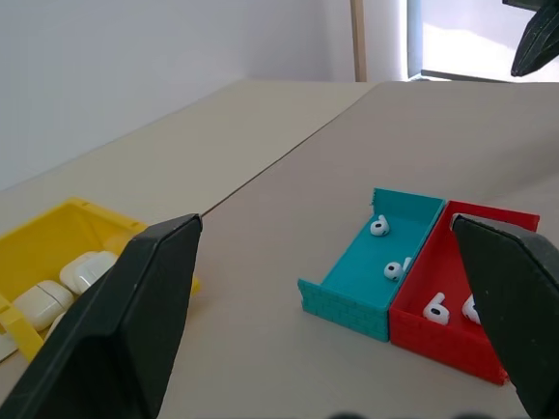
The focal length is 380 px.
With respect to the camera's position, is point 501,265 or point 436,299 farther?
point 436,299

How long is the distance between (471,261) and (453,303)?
214 mm

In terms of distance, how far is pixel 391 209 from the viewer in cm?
38.2

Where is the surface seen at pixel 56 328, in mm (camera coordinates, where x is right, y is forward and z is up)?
(-37, 63, -20)

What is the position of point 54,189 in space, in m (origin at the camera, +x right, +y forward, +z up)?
(-0.349, 0.594, 0.031)

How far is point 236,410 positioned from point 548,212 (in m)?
0.328

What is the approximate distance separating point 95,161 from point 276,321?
521mm

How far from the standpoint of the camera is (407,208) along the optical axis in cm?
37.1

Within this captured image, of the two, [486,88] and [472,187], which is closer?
[472,187]

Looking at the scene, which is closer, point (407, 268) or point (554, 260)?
point (554, 260)

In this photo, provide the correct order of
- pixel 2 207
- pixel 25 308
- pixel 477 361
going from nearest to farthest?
pixel 477 361 < pixel 25 308 < pixel 2 207

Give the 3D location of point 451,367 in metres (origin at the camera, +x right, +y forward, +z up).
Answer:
(0.110, 0.239, -0.101)

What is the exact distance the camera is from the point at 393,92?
73.2 centimetres

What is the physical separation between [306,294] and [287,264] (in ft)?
0.220

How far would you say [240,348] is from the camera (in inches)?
11.10

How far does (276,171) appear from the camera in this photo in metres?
0.523

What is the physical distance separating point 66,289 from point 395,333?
0.294 m

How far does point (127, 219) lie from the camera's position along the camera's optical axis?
33.1cm

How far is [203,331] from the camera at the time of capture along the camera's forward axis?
0.990 ft

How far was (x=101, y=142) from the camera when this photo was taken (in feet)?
2.386

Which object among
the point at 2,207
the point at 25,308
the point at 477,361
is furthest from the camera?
the point at 2,207

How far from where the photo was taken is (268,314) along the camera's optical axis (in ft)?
1.005

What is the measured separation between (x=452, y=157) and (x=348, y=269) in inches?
9.47
